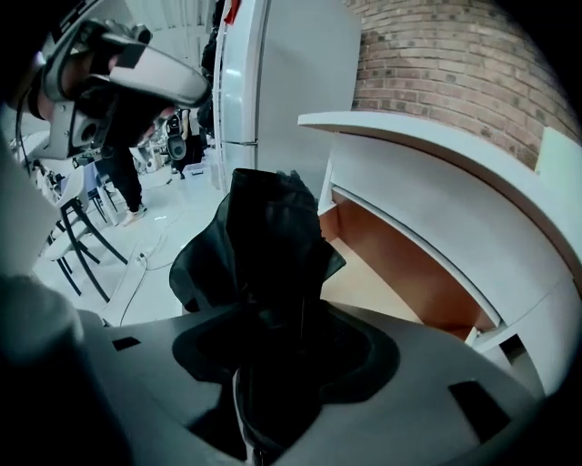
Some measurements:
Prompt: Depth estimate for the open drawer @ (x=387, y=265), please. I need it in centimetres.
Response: 19.3

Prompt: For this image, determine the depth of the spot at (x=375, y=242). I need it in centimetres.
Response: 19.9

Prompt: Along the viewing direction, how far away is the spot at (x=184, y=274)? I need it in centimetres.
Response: 10.9

